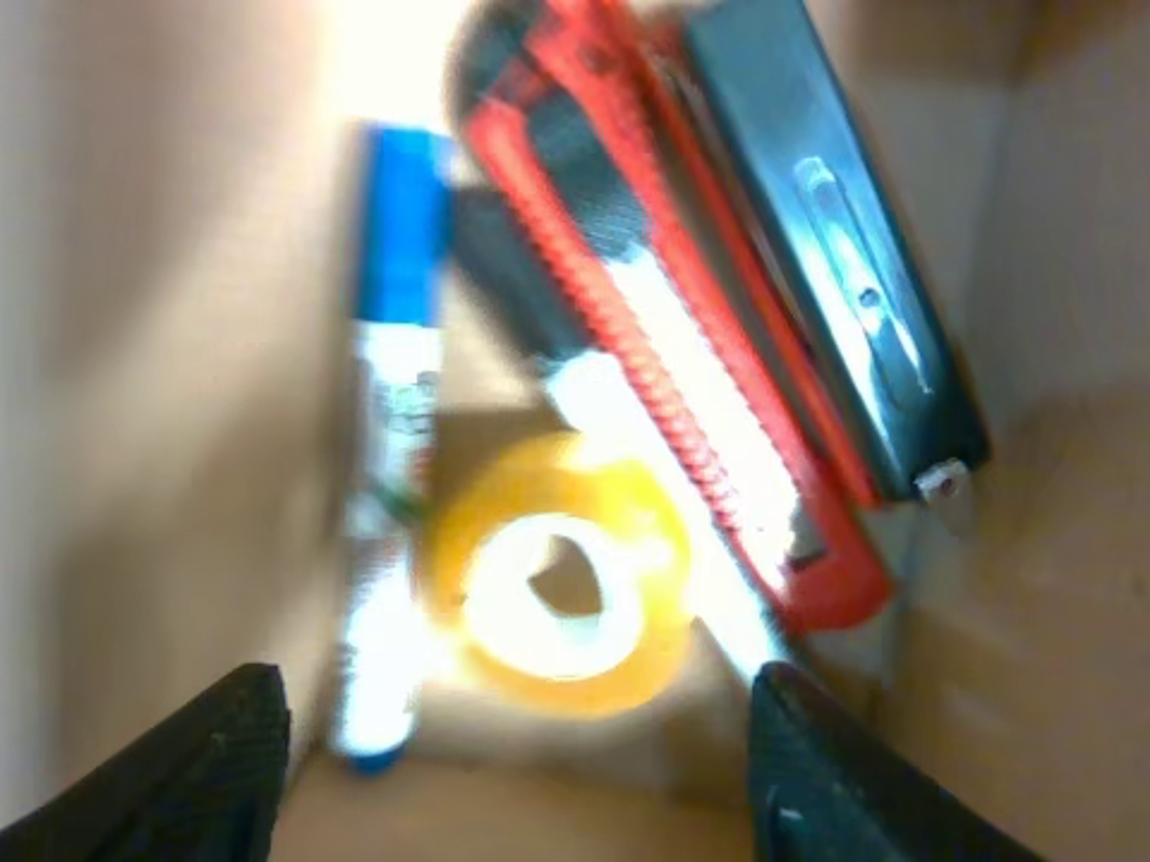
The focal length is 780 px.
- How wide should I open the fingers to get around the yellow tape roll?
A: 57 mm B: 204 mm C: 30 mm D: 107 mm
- A
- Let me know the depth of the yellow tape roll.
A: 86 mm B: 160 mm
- B
